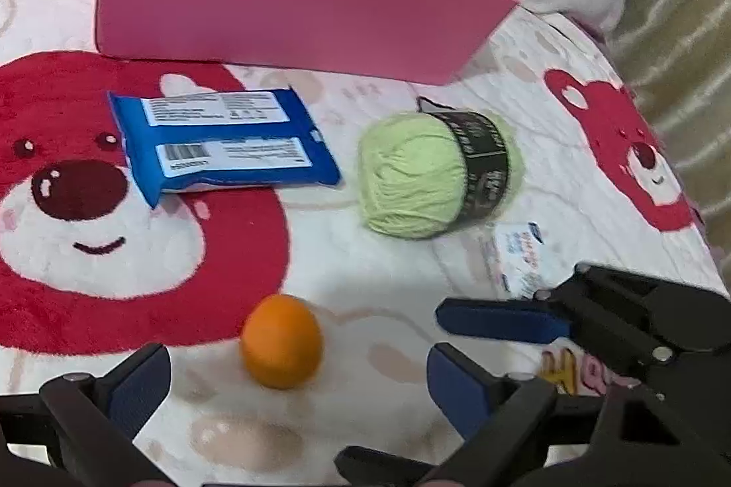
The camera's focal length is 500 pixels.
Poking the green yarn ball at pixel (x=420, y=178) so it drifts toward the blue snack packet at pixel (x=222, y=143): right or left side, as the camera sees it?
Right.
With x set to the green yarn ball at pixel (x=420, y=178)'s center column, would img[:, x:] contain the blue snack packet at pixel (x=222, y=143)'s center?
No.
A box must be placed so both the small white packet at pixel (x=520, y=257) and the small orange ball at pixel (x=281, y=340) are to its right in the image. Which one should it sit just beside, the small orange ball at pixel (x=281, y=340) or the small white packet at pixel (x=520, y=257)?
The small orange ball.
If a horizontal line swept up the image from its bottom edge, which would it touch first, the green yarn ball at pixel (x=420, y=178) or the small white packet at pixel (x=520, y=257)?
The small white packet.
